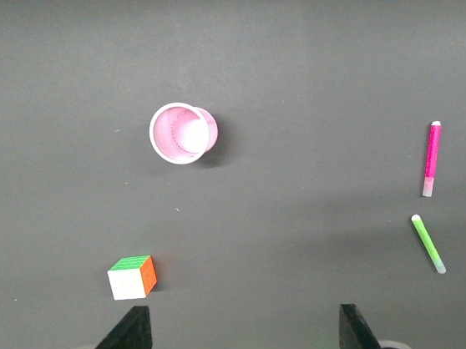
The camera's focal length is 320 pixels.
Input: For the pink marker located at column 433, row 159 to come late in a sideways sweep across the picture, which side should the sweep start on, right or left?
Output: left
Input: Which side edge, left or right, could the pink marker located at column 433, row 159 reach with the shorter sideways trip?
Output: right
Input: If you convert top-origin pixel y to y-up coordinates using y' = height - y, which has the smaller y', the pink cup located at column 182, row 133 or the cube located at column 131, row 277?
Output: the cube
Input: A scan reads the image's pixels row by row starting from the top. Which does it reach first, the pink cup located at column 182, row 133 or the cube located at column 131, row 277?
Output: the pink cup
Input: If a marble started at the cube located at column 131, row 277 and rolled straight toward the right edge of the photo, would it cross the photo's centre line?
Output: yes
